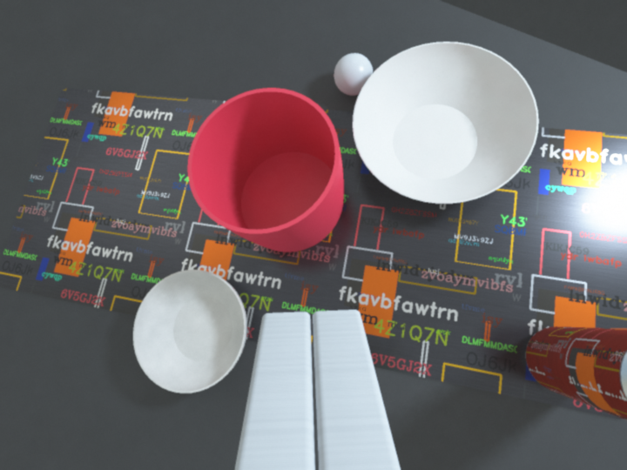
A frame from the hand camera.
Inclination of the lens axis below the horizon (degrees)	74
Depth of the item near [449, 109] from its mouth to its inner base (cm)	4.2
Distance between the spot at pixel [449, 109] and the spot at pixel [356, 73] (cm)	10.0
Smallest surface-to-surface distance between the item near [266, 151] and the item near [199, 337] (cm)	4.3
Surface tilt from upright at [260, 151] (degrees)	5
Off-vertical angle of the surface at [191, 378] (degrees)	42
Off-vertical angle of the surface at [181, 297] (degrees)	52
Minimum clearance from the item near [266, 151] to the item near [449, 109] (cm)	1.9
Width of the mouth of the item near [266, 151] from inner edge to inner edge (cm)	11.4
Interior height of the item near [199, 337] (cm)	2.9
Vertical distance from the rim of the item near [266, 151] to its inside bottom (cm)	10.0
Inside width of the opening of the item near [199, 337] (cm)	10.5
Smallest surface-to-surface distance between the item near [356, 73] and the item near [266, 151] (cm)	6.6
